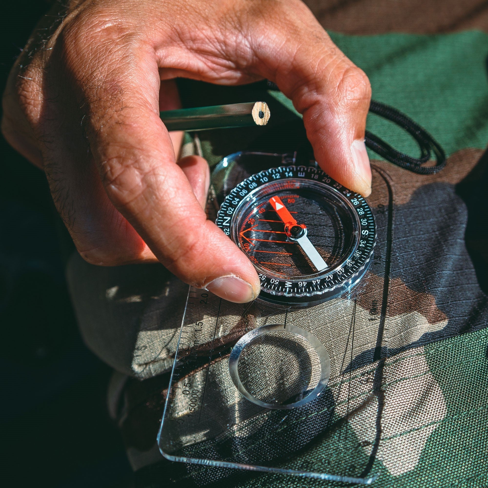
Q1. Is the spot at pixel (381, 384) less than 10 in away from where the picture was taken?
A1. yes

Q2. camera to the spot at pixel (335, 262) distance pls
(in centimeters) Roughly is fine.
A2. 18 cm

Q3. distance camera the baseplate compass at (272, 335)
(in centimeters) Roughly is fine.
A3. 17 cm

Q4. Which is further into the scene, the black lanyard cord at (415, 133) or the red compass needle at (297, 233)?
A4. the black lanyard cord

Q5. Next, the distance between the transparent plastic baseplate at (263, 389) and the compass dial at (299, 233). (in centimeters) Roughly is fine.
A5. 5 cm

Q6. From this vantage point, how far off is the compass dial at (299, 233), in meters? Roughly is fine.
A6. 0.18 m

